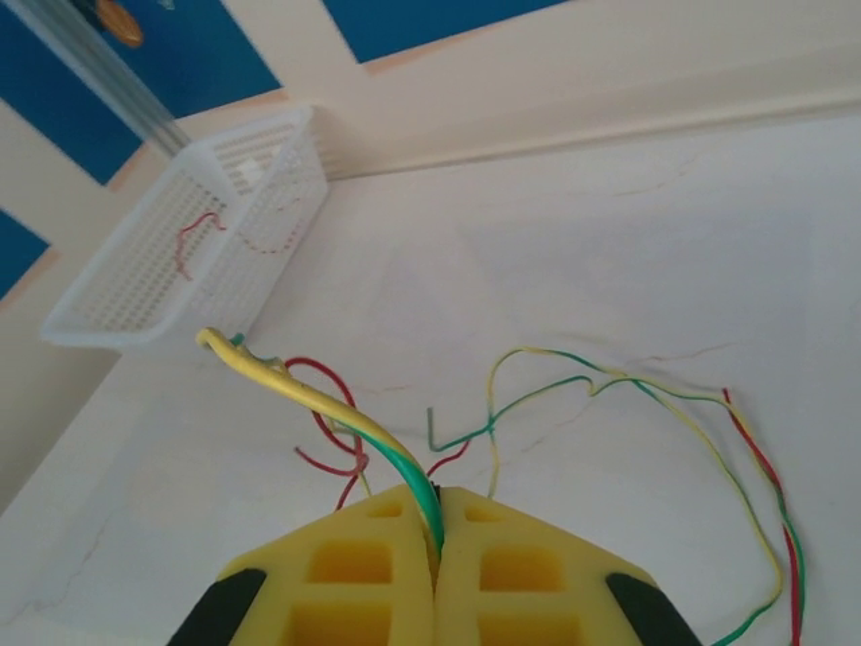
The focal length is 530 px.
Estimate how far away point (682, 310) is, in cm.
36.4
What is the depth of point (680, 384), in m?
0.34
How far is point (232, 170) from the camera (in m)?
0.76
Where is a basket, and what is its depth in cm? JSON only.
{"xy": [154, 290], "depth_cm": 69.2}
